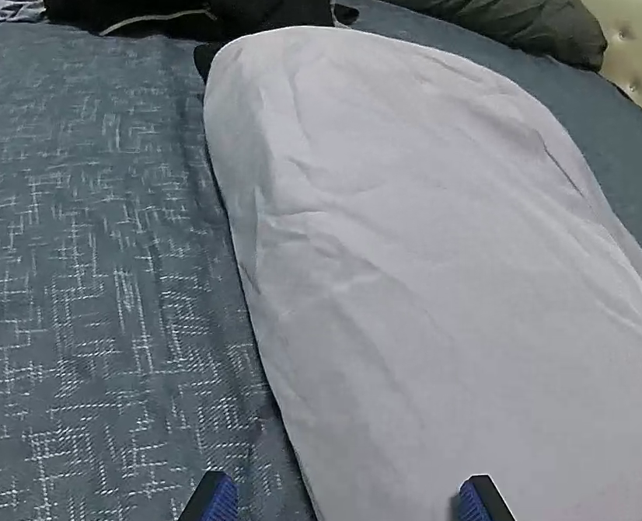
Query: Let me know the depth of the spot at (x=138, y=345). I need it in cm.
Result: 17.0 cm.
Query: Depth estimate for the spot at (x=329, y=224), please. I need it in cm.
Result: 17.5 cm.
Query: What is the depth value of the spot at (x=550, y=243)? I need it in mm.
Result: 185 mm.
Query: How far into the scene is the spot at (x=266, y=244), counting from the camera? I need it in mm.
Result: 180 mm.
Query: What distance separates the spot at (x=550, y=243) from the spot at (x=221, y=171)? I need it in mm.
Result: 157 mm.
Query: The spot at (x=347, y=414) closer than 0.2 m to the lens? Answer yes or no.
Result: Yes.
